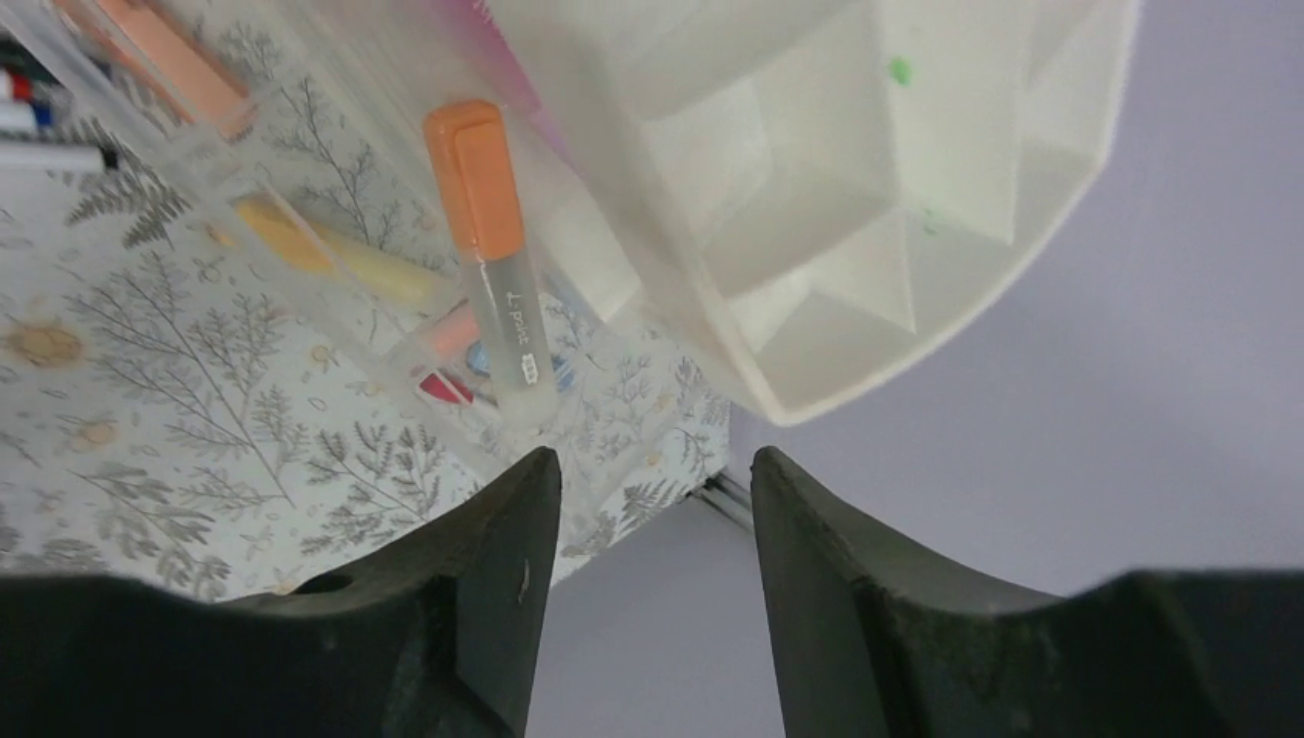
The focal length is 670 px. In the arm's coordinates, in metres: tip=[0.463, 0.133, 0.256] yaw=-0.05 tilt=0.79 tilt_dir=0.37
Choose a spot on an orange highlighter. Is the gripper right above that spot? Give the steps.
Orange highlighter: pixel (463, 126)
Where the gripper would land: (288, 199)
Gap right in the image ≈ 0.015 m
Gap up in the image ≈ 0.055 m
Image right, in the arm's axes = (cos(yaw), sin(yaw)) = (cos(-0.05), sin(-0.05)) = (0.999, -0.050)
Image up, in the arm's axes = (-sin(yaw), cos(yaw)) = (0.050, 0.999)
Move = gap right * image right + gap up * image up = 0.015 * (0.999, -0.050) + 0.055 * (0.050, 0.999) = (0.018, 0.054) m
Target = tip + move = (0.463, 0.133) + (0.018, 0.054) = (0.481, 0.187) m
Length of the move = sqrt(0.018^2 + 0.054^2) = 0.057 m
Lined up (within 0.02 m)? 0.057 >= 0.02, so no
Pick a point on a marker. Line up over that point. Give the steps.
Marker: pixel (93, 165)
Where the gripper would land: (288, 199)
Gap right in the image ≈ -0.064 m
Gap up in the image ≈ 0.031 m
Image right, in the arm's axes = (cos(yaw), sin(yaw)) = (cos(-0.05), sin(-0.05)) = (0.999, -0.050)
Image up, in the arm's axes = (-sin(yaw), cos(yaw)) = (0.050, 0.999)
Move = gap right * image right + gap up * image up = -0.064 * (0.999, -0.050) + 0.031 * (0.050, 0.999) = (-0.062, 0.034) m
Target = tip + move = (0.463, 0.133) + (-0.062, 0.034) = (0.401, 0.167) m
Length of the move = sqrt((-0.062)^2 + 0.034^2) = 0.071 m
Lined up before the move (within 0.02 m)? 0.071 >= 0.02, so no
